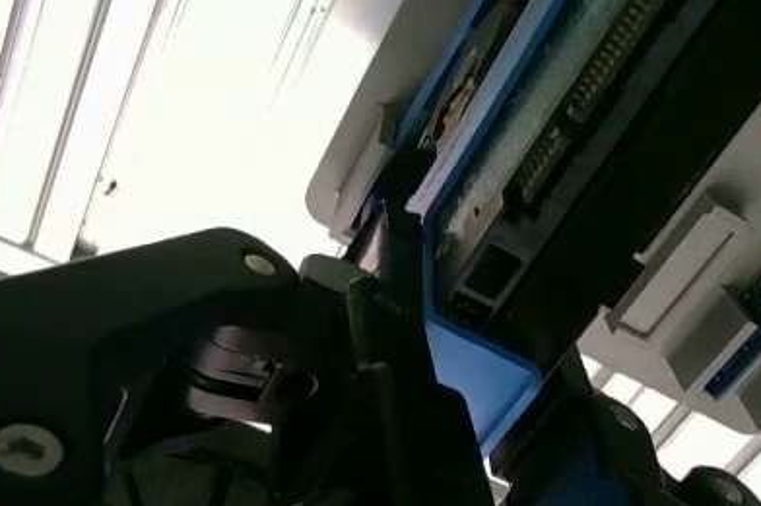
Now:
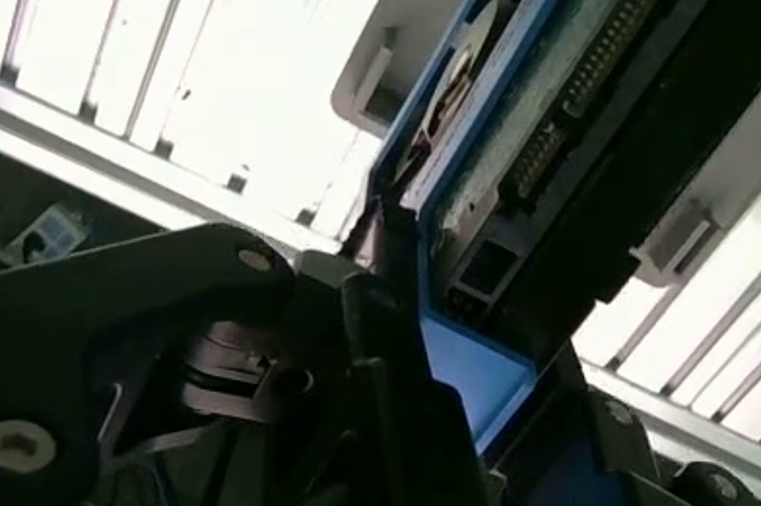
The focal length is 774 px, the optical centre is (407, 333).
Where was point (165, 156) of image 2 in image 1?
hidden
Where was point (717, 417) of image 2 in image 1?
out of view
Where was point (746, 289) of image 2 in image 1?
out of view
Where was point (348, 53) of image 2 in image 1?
[332, 134]
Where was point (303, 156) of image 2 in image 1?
hidden
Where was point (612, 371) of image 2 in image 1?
out of view
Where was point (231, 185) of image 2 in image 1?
hidden
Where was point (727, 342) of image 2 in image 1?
out of view
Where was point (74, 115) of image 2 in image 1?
out of view
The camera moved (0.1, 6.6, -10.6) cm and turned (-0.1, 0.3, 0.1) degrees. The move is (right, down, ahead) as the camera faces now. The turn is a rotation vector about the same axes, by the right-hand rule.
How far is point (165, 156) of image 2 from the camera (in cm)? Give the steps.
Match in image 1: hidden, so can't triangulate
Depth: about 39.6 cm
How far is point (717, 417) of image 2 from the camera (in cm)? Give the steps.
Match in image 1: out of view, so can't triangulate
Depth: about 47.7 cm
